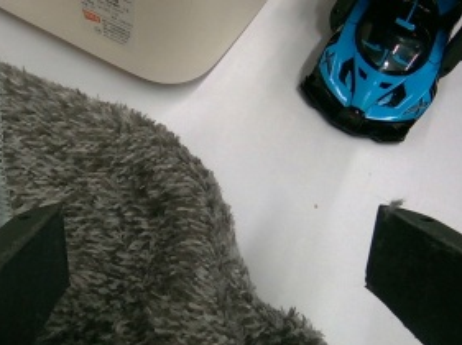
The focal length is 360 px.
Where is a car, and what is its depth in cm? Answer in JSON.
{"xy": [369, 86], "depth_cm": 19.6}
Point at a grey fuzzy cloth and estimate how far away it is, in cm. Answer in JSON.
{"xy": [163, 326], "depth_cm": 10.2}
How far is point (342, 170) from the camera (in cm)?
19.2
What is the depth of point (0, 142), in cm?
11.7
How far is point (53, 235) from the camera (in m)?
0.085
